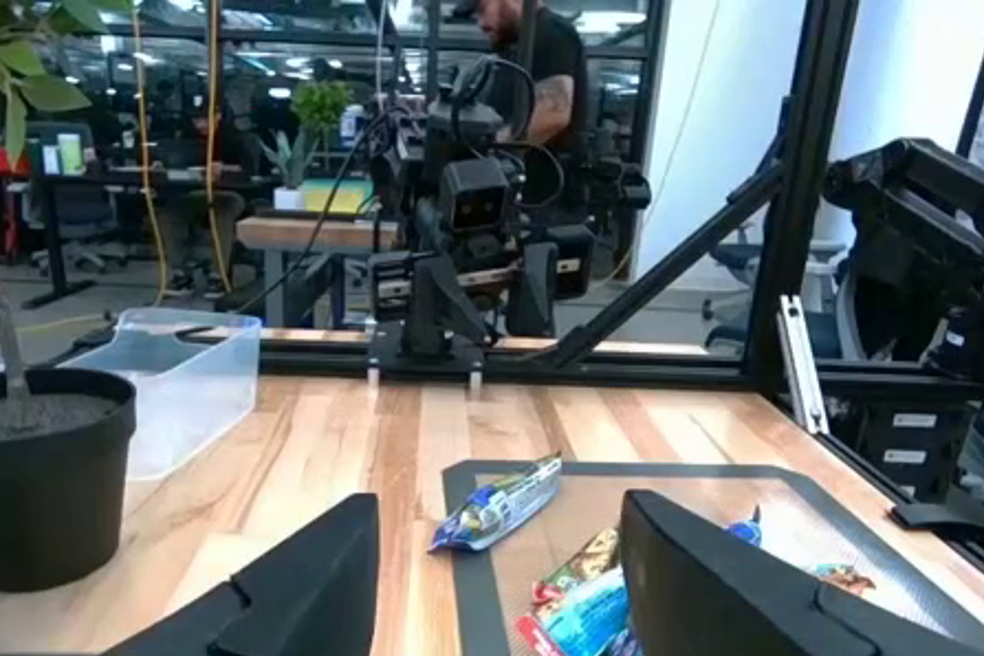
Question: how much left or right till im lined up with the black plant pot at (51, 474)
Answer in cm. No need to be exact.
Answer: Best guess: 21 centimetres left.

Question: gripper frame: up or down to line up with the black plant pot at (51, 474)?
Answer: Go down.

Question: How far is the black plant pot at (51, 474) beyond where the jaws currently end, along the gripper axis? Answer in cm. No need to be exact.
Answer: Roughly 24 centimetres.

